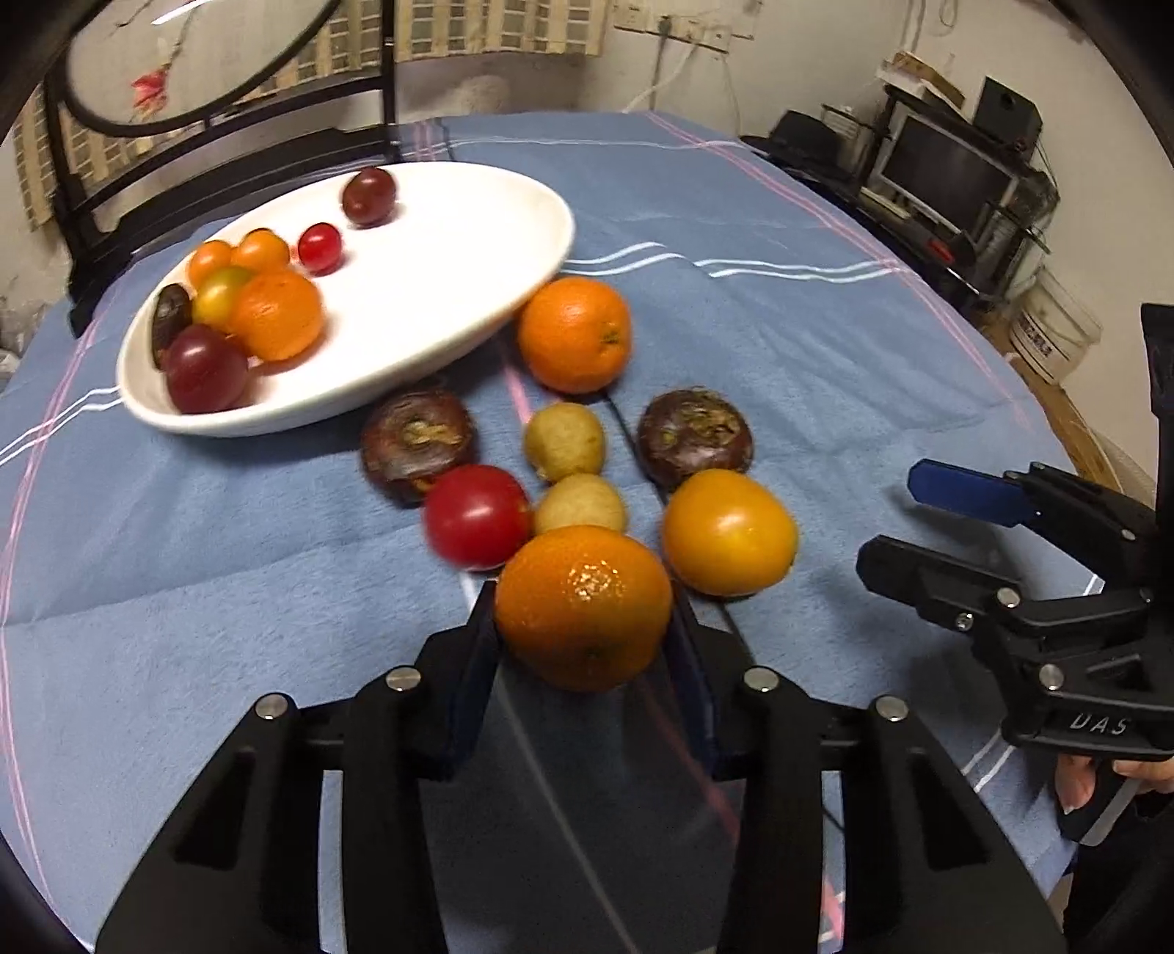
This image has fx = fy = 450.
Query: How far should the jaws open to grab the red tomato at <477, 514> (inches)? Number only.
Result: 1.2
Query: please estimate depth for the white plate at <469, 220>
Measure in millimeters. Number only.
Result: 242
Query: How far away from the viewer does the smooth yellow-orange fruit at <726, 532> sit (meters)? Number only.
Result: 0.113
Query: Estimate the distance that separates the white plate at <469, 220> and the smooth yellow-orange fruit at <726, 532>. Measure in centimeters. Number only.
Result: 24.4
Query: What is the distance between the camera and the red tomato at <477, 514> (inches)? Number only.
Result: 4.6
